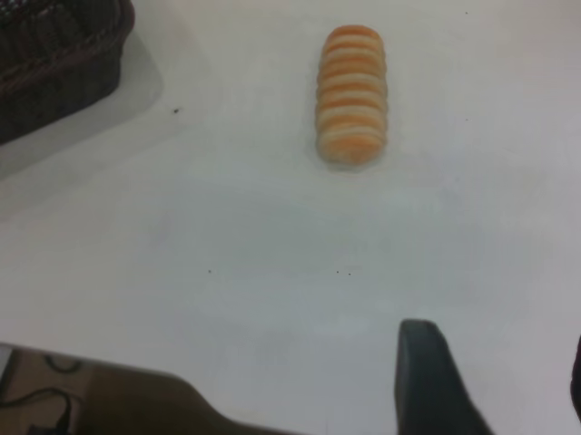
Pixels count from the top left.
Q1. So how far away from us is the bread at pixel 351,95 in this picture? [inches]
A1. I'd say 18.8 inches.

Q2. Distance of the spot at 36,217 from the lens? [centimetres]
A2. The camera is 48.7 centimetres from the spot at 36,217.

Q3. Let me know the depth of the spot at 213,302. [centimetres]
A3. Close to 44.8 centimetres.

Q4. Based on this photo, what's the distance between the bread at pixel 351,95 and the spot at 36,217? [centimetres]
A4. Roughly 29.4 centimetres.

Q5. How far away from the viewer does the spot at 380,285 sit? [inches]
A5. It's about 17.7 inches away.

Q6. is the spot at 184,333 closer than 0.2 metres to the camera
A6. Nope.

